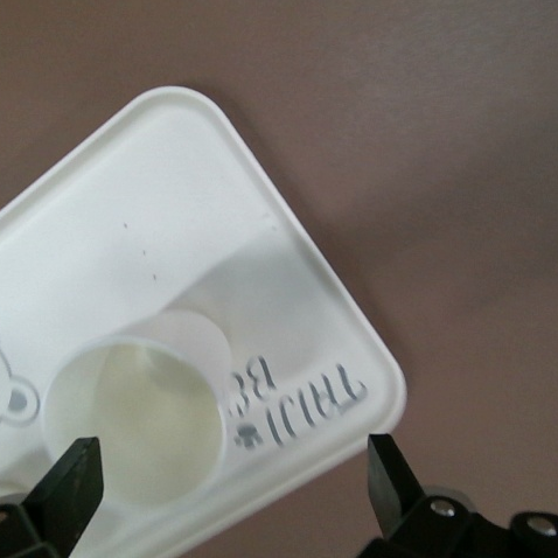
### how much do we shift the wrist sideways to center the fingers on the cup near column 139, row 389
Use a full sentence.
Relative to the jaws, the side-to-side position of the cup near column 139, row 389 is 5.9 centimetres left.

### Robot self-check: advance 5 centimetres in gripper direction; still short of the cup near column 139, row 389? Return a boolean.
True

